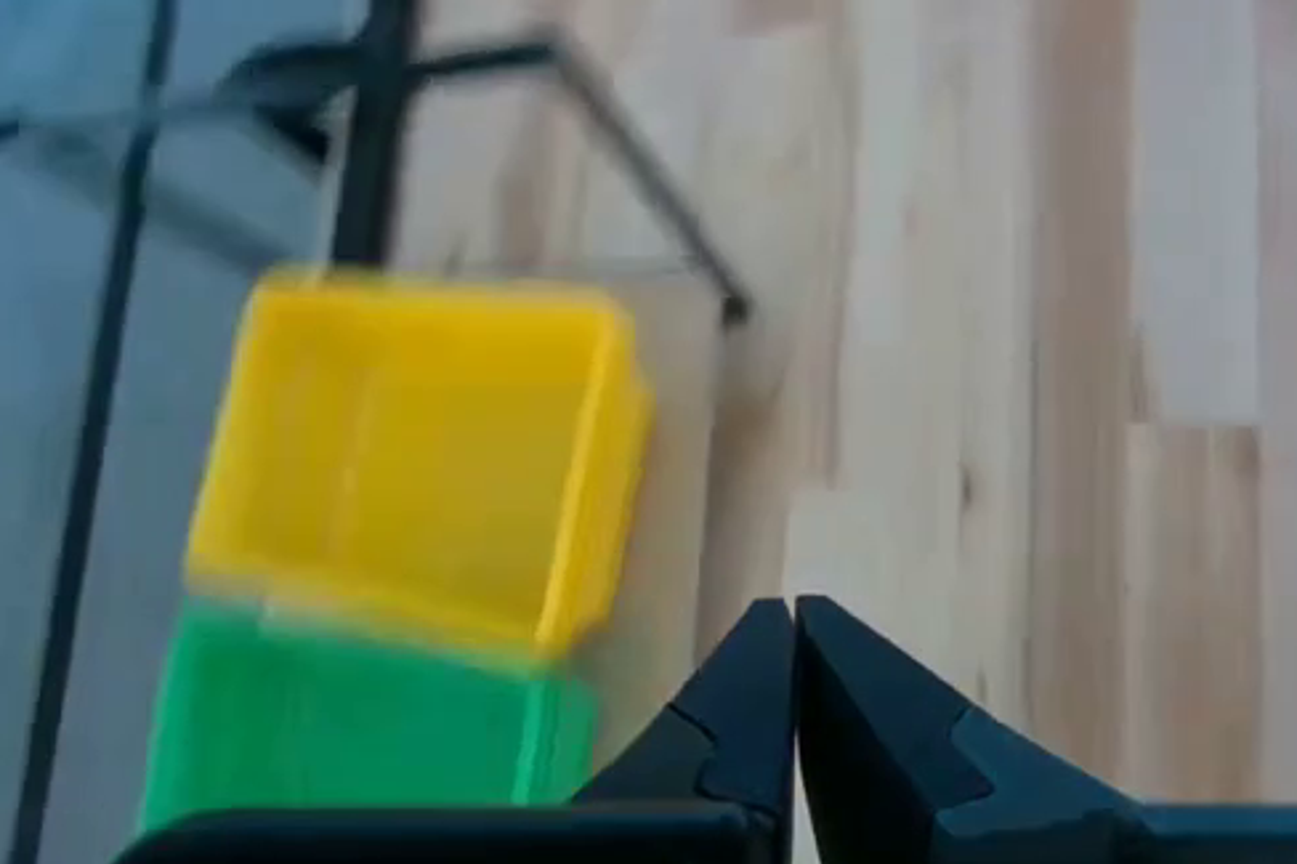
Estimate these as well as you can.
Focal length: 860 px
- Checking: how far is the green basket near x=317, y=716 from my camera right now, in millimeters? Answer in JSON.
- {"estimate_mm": 339}
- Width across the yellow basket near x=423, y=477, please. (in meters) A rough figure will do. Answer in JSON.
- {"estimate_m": 0.15}
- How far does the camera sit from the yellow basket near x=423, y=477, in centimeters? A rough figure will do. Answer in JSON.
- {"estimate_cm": 35}
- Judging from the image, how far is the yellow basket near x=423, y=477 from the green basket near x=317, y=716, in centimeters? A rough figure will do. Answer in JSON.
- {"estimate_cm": 10}
